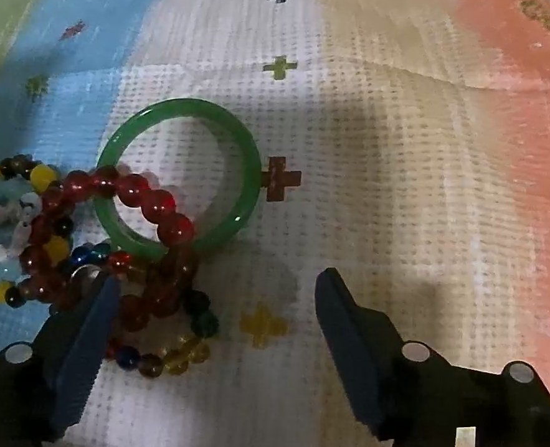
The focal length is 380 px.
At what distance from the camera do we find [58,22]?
209 mm

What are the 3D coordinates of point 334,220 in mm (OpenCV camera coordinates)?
(23, -1, 146)

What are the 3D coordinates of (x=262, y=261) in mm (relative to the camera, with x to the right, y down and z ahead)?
(-4, 14, 142)

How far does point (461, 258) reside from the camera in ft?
0.452

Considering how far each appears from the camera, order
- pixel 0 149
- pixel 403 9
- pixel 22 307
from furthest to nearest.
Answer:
pixel 403 9
pixel 0 149
pixel 22 307

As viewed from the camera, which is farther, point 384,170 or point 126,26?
point 126,26

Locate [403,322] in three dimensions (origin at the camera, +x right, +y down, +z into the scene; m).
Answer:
(0.047, 0.036, 0.130)

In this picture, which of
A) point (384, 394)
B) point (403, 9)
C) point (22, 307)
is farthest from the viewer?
point (403, 9)

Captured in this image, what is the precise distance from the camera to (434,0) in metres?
0.196

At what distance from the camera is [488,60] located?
0.175m

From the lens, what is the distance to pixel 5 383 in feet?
0.194

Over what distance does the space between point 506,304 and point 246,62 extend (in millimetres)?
162

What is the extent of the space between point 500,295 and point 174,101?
6.54 inches

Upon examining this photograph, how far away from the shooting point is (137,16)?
7.92 inches

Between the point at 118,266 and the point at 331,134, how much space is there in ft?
0.339

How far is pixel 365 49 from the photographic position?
17.7 centimetres

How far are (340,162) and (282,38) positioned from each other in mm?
79

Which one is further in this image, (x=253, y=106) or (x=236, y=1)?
(x=236, y=1)

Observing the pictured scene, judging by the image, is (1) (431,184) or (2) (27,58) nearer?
(1) (431,184)

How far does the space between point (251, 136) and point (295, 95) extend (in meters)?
0.031

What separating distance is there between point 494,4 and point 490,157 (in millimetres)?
134

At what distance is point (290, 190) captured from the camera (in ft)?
0.496

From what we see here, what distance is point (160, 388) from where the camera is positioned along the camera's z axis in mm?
125
